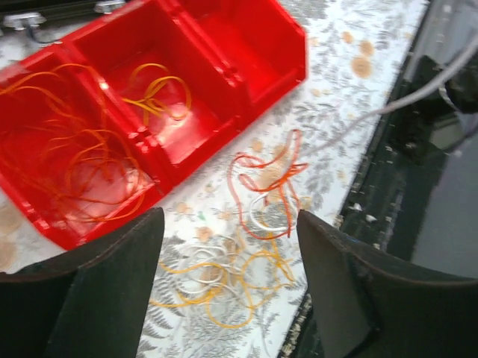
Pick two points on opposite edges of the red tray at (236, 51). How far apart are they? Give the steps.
Real span ≈ 18.1 cm
Edges: (84, 27), (198, 166)
Span in the image = sqrt((198 - 84)^2 + (166 - 27)^2) = 180 px
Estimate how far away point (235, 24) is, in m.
0.422
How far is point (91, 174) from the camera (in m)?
0.335
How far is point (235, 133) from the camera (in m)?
0.362
